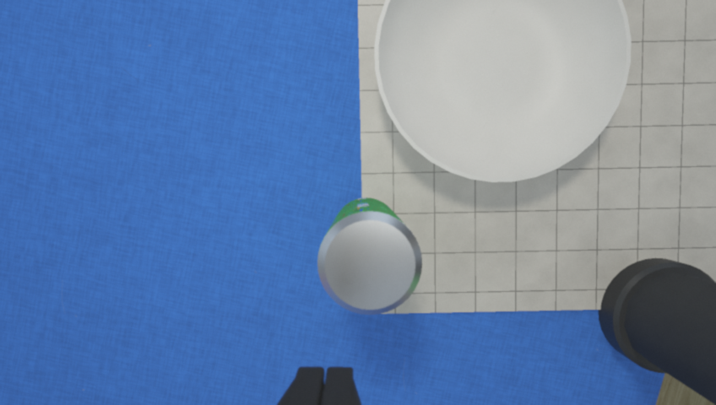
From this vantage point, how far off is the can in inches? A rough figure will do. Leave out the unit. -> 8
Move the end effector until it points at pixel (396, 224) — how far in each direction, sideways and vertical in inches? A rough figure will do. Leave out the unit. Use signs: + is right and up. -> +1, +2
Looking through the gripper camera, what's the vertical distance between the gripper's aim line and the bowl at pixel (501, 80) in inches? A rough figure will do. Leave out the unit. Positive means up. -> +6
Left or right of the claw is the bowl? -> right
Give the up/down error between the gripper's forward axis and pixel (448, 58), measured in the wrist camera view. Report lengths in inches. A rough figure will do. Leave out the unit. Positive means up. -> +7
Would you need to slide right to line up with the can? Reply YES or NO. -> YES
